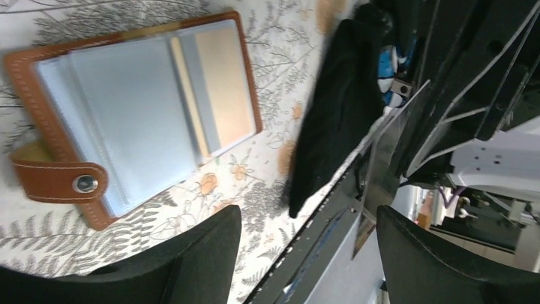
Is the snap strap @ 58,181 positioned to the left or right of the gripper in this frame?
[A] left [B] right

[A]

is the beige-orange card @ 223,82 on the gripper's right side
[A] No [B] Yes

[A]

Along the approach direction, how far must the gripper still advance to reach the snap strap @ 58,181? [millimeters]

14 mm

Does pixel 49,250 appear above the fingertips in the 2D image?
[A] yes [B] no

[B]

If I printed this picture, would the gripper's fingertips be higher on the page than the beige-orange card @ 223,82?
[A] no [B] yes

[A]

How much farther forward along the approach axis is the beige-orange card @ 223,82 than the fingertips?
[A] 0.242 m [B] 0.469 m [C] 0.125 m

[C]

